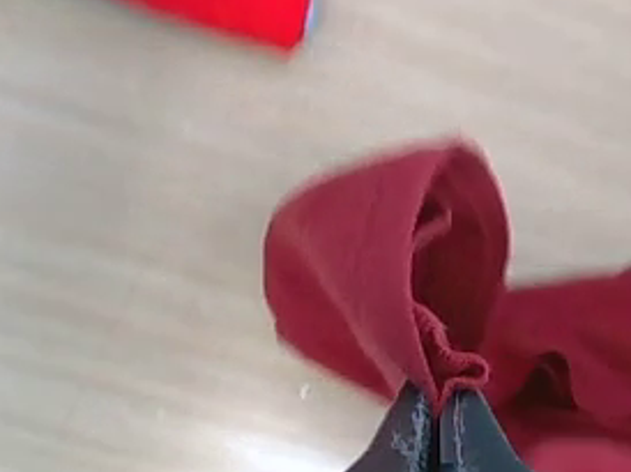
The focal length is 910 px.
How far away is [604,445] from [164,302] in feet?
0.818

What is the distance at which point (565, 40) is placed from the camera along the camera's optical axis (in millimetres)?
557

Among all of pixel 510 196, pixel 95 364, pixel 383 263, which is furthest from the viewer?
pixel 510 196

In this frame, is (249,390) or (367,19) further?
(367,19)

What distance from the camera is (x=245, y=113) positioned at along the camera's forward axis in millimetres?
525

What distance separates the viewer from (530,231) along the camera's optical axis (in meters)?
0.529

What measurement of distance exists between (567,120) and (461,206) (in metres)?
0.382

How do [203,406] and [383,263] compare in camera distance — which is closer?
[383,263]

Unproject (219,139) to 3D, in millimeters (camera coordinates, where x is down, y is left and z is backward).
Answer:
(-53, 51, -520)

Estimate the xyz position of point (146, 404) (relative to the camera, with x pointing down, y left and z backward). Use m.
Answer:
(0.088, 0.087, -0.487)

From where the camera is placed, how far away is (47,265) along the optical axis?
0.496 metres

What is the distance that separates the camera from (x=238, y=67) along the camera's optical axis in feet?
1.737

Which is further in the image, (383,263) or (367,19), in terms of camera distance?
(367,19)

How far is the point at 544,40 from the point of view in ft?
1.821

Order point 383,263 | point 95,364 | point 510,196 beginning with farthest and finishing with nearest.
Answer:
point 510,196
point 95,364
point 383,263

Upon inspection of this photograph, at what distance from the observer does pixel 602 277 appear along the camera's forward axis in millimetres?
521

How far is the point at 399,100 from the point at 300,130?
0.202 ft

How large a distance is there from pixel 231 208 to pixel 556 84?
212mm

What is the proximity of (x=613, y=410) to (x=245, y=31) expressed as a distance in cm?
29.4

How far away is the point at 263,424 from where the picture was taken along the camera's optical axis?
49.1 cm

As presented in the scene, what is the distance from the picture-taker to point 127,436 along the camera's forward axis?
48.3 cm

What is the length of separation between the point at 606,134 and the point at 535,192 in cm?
6.2

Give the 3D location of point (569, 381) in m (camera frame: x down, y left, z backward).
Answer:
(0.081, -0.142, -0.490)
